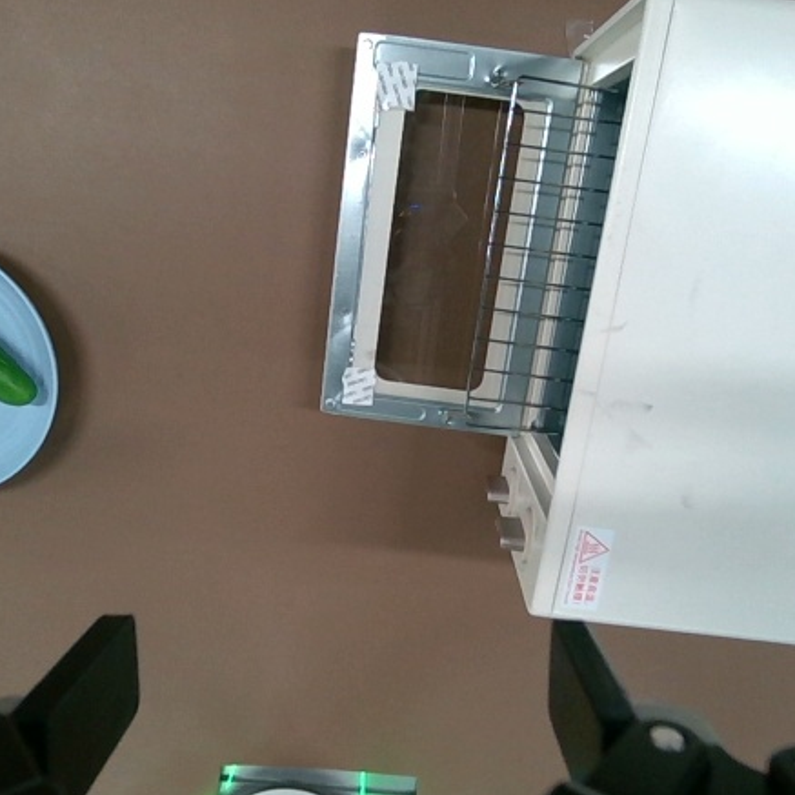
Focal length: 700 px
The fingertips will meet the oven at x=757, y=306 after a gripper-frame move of 20.0 cm to the right, 6.4 cm up and 23.1 cm forward.
